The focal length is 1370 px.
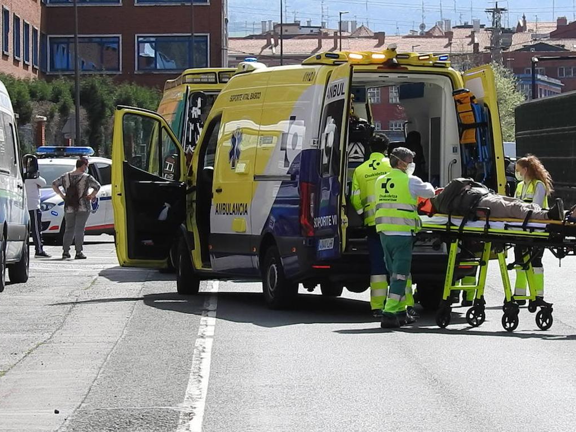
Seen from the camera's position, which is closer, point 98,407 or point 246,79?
point 98,407

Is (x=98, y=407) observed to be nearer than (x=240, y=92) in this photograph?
Yes

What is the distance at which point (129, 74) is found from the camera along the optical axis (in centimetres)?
7134

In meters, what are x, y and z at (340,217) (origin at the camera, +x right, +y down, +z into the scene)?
(0.50, 0.01, 13.24)

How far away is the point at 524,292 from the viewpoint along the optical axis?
13726 mm

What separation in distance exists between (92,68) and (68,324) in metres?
59.2

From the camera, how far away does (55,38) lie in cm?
7036

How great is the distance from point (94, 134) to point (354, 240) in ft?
135

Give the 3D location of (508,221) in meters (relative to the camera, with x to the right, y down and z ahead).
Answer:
(1.99, 0.05, 12.42)

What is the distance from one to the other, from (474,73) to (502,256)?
2328 millimetres

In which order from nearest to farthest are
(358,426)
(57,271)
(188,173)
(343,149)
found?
(358,426)
(343,149)
(188,173)
(57,271)

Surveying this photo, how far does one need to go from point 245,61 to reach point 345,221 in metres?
3.86

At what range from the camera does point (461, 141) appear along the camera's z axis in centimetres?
1486

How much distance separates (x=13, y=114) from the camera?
18019 millimetres

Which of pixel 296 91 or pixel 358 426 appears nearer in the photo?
pixel 358 426

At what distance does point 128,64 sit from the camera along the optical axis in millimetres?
71152

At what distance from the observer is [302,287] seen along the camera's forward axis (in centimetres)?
1794

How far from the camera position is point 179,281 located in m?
16.5

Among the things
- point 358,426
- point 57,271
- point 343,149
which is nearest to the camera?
point 358,426

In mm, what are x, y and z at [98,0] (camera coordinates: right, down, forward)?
(-9740, -11113, 70697)

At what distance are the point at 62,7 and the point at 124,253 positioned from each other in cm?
5582

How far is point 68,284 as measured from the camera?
1818 centimetres

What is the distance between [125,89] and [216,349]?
46.7m
